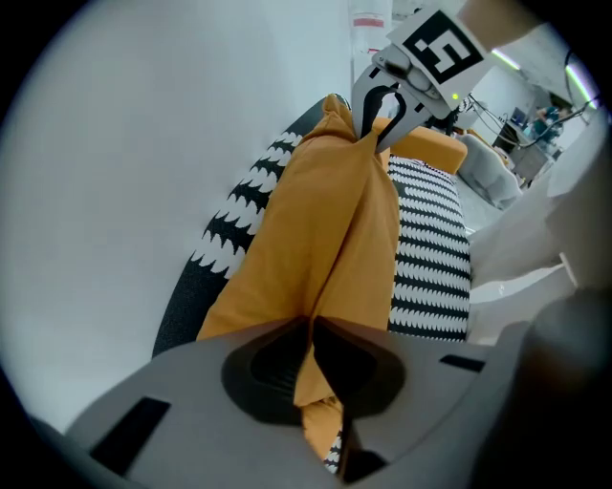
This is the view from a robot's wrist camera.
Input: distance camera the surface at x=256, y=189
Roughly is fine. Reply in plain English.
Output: The camera is 213 mm from the surface at x=256, y=189.
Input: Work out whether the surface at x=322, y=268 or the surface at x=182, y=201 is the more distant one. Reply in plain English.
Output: The surface at x=182, y=201 is further.
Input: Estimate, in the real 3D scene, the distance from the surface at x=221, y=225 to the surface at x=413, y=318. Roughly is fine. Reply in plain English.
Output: Estimated: 510 mm.
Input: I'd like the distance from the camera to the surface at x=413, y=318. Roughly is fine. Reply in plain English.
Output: It's roughly 332 mm from the lens.
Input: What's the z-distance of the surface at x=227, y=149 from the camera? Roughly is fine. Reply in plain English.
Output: Estimated at 179 mm.
